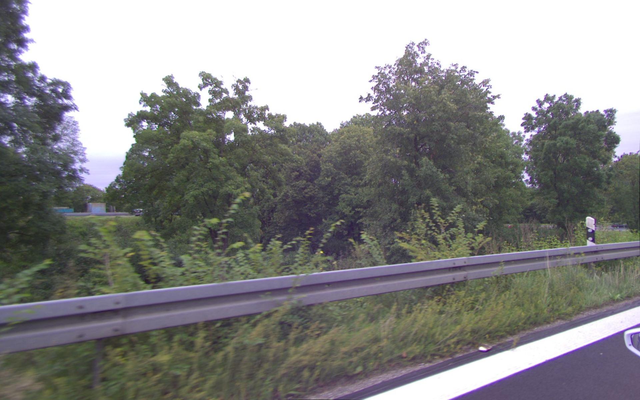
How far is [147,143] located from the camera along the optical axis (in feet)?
56.0

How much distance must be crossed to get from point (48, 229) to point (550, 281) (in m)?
17.9

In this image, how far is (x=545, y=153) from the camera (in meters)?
26.3

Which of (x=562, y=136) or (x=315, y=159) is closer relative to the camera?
(x=562, y=136)

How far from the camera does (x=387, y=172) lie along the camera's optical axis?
503 inches

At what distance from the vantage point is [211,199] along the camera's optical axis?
54.8 ft

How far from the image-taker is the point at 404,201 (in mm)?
11711

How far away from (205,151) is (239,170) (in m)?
2.62

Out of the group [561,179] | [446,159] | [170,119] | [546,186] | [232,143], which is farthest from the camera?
[546,186]

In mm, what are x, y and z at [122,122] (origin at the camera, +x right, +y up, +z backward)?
(-11586, 4424, -18968)

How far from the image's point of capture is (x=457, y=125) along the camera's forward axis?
10145 millimetres

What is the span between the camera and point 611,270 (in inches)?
260

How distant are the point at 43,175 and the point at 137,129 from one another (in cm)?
583

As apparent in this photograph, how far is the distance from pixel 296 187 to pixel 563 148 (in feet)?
72.9

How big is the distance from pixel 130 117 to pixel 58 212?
23.9ft

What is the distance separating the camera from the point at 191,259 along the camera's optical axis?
89.7ft

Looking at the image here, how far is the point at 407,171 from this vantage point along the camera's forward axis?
11928 millimetres

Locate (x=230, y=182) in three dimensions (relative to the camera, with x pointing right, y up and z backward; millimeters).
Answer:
(-4356, 903, -15600)

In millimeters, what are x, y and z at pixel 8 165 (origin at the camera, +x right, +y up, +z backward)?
(-10704, 1223, -11205)

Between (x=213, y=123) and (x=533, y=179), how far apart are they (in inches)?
1037

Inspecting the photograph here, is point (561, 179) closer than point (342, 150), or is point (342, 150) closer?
point (561, 179)

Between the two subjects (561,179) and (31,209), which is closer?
(31,209)

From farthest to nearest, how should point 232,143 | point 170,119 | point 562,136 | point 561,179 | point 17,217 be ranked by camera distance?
point 561,179 > point 562,136 > point 170,119 > point 232,143 > point 17,217
